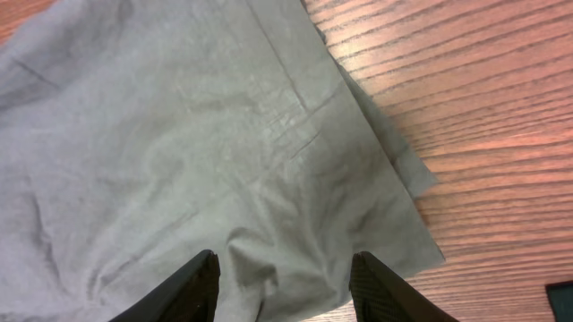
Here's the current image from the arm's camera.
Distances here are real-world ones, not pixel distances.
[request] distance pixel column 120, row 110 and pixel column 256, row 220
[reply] Around 14.6 centimeters, point to point.
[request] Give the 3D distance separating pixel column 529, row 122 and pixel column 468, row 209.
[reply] It's about 6.8 centimeters.
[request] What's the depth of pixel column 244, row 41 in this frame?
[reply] Roughly 21.1 centimeters.
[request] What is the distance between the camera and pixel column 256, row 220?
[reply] Somewhere near 23.2 centimeters.
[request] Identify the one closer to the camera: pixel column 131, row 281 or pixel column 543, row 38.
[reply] Pixel column 543, row 38, by the look of it.
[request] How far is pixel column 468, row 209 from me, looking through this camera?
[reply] About 20.1 centimeters.
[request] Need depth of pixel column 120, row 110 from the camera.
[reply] 24.2 centimeters from the camera.
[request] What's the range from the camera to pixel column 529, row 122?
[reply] 18.4 centimeters.
